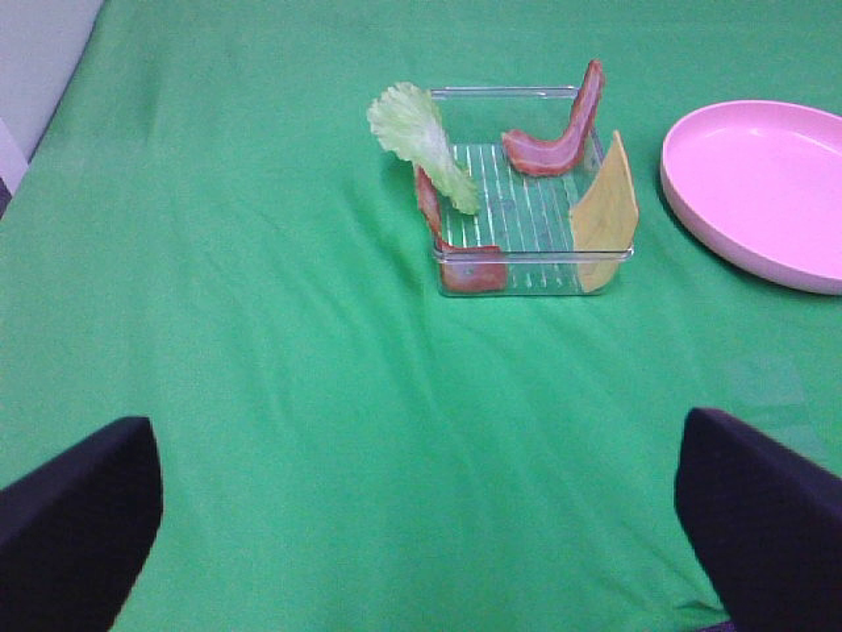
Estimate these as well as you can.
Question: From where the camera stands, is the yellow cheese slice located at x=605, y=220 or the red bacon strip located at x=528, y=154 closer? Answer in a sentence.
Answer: The yellow cheese slice is nearer.

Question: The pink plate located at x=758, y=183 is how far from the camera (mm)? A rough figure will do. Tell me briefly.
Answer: Depth: 538 millimeters.

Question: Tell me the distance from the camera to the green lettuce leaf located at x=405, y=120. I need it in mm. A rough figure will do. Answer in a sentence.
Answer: I'd say 489 millimeters.

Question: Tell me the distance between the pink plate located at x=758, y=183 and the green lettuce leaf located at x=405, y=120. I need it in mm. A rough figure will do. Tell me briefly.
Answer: About 296 millimeters apart.

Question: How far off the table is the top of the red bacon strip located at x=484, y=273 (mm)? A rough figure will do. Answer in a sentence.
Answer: It reaches 46 millimeters.

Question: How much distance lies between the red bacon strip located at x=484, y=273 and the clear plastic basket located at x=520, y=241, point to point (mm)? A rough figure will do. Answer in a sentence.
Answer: I get 70 millimeters.

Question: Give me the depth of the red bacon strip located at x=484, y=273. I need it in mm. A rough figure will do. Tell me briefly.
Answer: About 439 millimeters.

